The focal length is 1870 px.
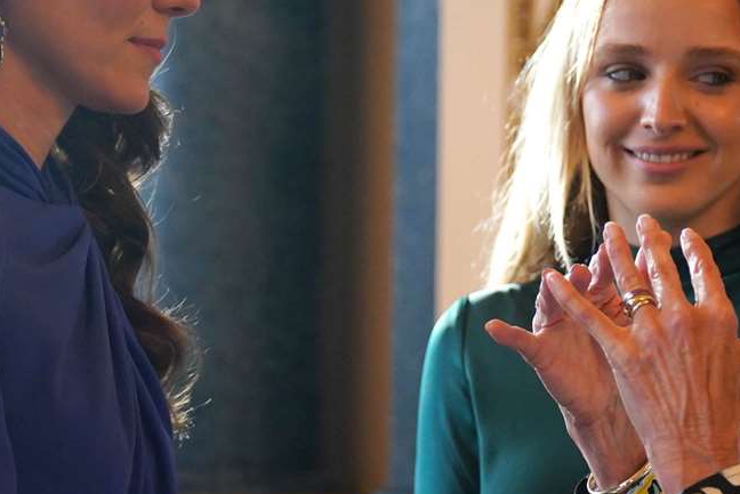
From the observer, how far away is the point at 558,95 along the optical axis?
6.75 ft

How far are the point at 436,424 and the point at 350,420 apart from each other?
2.33 m

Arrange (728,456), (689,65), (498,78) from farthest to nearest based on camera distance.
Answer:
1. (498,78)
2. (689,65)
3. (728,456)

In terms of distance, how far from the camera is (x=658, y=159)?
196 cm

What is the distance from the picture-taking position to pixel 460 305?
2007mm

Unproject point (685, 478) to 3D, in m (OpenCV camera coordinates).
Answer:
(0.23, 0.17, 1.33)

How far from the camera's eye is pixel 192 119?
3997 millimetres

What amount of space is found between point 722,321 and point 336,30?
112 inches

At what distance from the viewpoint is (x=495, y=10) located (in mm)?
3807

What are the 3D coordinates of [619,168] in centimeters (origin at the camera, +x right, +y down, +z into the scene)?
(27, -8, 200)

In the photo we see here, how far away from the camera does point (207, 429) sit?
159 inches

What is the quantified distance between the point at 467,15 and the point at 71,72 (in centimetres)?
236

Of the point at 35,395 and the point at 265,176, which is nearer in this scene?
the point at 35,395

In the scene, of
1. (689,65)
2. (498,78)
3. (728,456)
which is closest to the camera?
(728,456)

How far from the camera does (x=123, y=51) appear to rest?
1.55 meters

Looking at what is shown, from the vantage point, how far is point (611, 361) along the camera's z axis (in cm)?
139

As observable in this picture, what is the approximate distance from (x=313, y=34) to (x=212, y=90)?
0.26 meters

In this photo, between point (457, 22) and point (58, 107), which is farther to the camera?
point (457, 22)

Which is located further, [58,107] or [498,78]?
[498,78]

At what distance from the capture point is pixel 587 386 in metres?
1.49

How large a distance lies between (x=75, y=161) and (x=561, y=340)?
582 mm

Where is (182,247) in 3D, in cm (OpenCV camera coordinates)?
(-40, 0, 401)

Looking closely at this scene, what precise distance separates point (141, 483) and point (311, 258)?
257 centimetres
